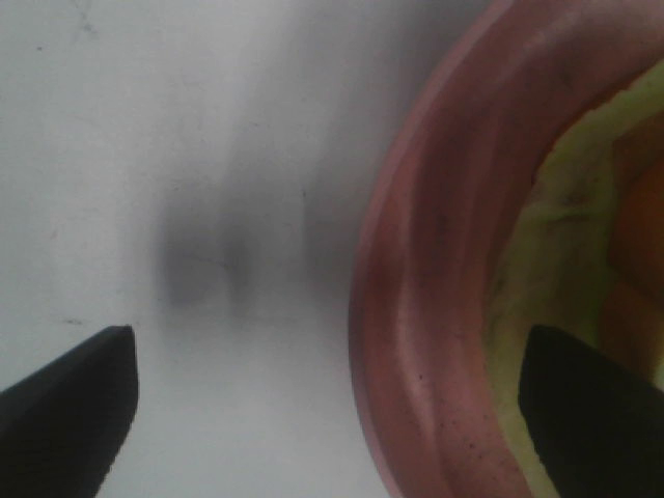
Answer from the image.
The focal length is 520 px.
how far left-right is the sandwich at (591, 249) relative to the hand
6.3 cm right.
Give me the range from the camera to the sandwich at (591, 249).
12.7 cm.
